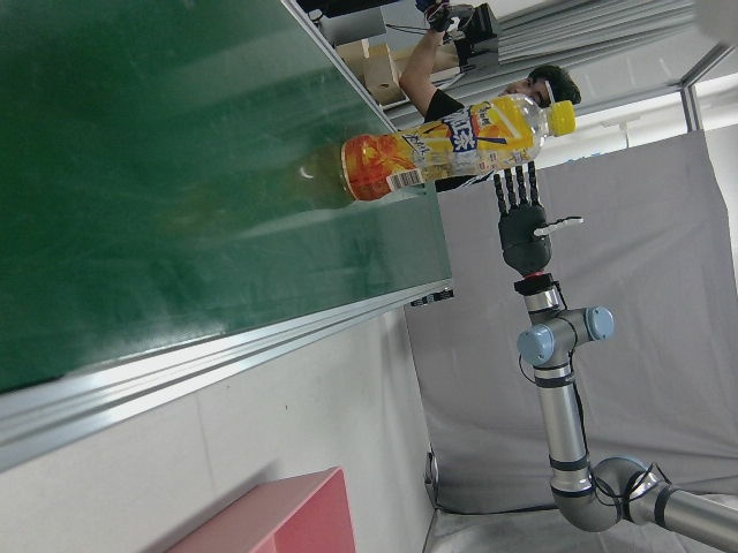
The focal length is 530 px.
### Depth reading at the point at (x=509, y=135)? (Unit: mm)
around 512mm

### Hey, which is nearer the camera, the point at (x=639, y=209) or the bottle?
the bottle

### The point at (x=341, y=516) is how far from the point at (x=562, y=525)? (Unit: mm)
around 1029mm

